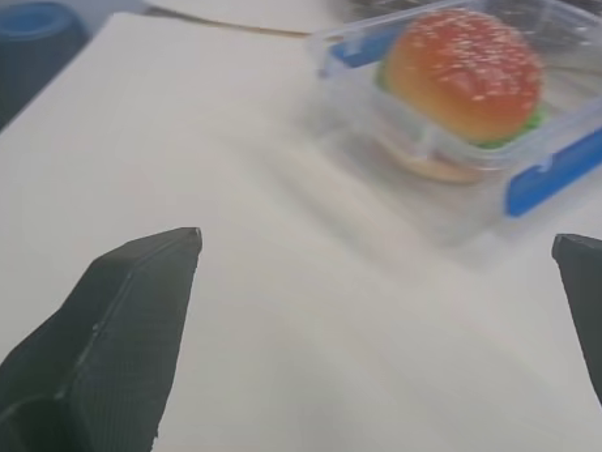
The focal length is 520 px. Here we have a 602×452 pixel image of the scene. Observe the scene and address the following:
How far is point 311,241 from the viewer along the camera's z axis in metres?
0.24

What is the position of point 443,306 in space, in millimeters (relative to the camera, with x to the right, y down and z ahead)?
(61, 34, 216)

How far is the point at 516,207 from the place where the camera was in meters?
0.24

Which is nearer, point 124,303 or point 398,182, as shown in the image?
point 124,303

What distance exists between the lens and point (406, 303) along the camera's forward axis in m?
0.22

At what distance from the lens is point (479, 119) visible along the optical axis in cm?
24.7

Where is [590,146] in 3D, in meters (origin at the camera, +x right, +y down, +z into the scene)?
(0.151, -0.041, 0.256)

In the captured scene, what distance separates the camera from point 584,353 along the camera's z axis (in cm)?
8.7

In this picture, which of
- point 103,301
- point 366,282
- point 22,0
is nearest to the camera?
point 103,301

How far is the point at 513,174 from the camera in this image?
25.1 cm

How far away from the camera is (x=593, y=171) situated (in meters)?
0.27

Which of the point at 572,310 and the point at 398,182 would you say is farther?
the point at 398,182

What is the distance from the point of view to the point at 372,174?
0.28m

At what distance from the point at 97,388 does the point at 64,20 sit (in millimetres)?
981

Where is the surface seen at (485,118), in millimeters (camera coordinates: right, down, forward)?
(91, -53, 247)

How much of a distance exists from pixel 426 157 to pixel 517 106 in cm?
5.2

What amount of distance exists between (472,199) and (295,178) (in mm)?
93

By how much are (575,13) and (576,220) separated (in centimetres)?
16.6

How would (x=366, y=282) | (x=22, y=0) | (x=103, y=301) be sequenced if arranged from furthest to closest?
1. (x=22, y=0)
2. (x=366, y=282)
3. (x=103, y=301)

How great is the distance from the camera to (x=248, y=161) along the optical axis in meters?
0.29

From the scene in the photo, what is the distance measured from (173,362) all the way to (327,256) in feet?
0.51

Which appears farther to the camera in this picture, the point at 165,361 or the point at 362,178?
the point at 362,178

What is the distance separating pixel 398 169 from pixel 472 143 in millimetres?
44
